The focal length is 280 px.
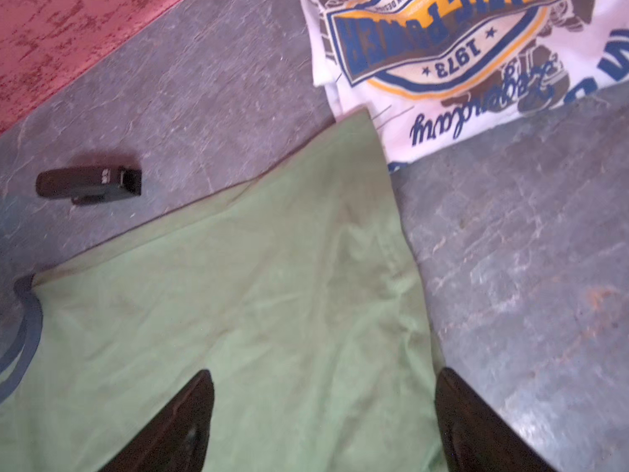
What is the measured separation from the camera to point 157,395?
0.30 metres

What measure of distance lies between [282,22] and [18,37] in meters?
0.33

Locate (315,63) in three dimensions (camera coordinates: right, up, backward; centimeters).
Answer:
(0.1, 14.2, -24.3)

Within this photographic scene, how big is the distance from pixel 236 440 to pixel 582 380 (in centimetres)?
28.1

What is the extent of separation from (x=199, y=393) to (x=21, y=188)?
49.6 cm

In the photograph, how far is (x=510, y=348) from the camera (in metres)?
0.21

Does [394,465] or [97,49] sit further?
[97,49]

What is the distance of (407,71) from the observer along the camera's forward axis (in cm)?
21.6

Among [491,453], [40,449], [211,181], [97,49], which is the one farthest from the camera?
[97,49]

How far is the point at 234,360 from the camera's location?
0.28m

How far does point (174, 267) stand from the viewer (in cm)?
30.9

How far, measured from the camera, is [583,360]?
19.7 centimetres

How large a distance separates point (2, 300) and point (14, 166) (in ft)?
0.57

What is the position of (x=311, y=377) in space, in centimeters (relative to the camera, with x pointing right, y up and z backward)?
(-0.2, -11.7, -25.3)

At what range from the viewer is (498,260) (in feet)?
0.72

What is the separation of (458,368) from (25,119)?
2.024ft

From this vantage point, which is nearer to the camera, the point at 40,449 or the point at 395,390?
the point at 395,390

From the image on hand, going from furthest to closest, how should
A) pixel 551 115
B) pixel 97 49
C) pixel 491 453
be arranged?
pixel 97 49, pixel 551 115, pixel 491 453

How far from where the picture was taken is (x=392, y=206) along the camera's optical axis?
244 mm

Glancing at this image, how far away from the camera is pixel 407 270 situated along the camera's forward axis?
0.778 ft

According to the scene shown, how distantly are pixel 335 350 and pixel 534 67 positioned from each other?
0.25m

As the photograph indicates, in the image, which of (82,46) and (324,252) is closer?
(324,252)

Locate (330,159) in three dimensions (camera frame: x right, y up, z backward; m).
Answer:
(0.016, 0.068, -0.267)
